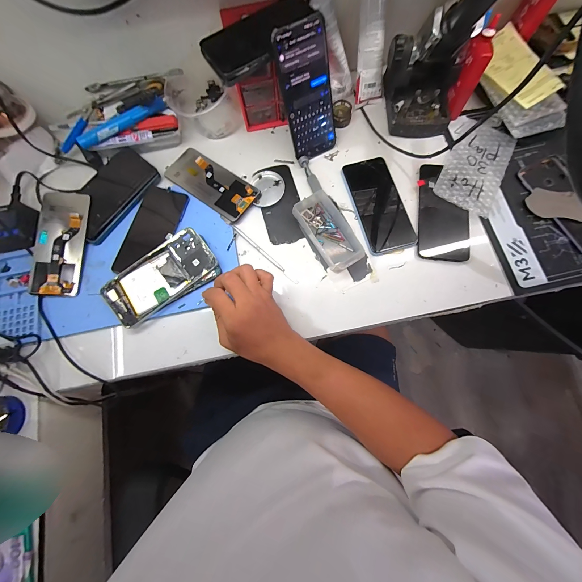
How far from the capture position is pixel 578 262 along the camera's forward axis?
0.38 m

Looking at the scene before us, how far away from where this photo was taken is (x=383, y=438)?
12.01 inches

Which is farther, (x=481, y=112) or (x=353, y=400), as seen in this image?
(x=481, y=112)

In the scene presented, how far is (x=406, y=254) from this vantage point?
0.39 metres

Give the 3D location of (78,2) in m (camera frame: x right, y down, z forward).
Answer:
(-0.266, -0.362, 0.311)

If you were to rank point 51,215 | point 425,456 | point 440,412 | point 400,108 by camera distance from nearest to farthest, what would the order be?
1. point 425,456
2. point 51,215
3. point 400,108
4. point 440,412

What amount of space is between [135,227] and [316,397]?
0.38 meters

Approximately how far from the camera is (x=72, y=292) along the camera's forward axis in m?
0.38

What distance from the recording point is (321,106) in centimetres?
38.9

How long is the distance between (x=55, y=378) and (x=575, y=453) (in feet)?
5.35

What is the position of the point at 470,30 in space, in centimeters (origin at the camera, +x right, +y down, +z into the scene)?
(24.0, -34.8, 33.1)

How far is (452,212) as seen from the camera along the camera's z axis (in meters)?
0.40

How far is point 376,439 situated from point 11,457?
0.50 metres

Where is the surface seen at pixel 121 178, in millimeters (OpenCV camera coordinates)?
(-272, -181, 398)

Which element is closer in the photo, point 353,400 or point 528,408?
point 353,400

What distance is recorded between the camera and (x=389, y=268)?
38.7 cm

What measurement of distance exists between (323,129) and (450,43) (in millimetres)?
196

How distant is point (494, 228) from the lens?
0.40 metres

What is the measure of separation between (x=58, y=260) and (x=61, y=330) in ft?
0.35

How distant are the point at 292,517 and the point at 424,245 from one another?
38.8 centimetres

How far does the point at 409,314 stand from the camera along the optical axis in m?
0.37

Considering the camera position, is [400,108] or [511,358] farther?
[511,358]

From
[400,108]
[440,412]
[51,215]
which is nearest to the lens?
[51,215]
